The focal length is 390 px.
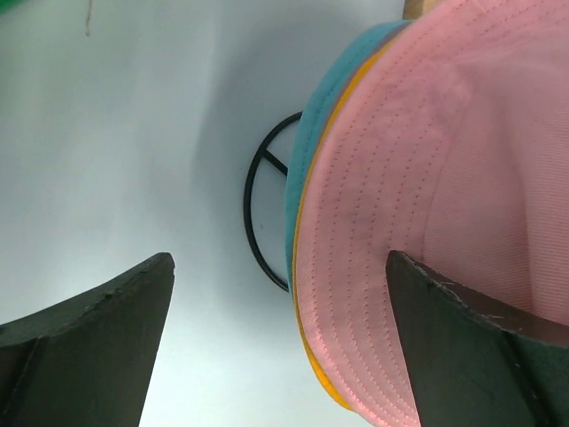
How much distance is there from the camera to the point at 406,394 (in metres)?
0.150

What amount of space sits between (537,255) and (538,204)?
1.5 cm

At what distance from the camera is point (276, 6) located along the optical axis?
26.8 cm

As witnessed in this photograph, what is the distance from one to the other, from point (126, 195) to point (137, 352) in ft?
0.393

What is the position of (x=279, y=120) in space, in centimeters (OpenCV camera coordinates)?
(-0.4, -6.6, 27.4)

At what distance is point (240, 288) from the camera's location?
0.853ft

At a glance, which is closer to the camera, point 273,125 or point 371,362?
point 371,362

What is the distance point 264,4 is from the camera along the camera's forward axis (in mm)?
262

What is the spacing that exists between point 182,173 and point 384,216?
13.7cm

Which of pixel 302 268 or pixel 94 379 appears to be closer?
pixel 94 379

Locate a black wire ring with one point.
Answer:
[260,212]

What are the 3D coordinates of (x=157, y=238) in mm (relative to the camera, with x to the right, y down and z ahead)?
(-74, 14, 224)

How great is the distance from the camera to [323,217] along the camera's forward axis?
13.5 cm

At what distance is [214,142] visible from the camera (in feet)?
0.799

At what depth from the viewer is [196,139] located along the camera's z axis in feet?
0.774

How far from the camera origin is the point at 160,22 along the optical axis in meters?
0.219

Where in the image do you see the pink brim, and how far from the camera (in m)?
(399, 241), 0.141 m

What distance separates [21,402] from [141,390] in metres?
0.058

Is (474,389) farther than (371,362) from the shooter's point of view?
No
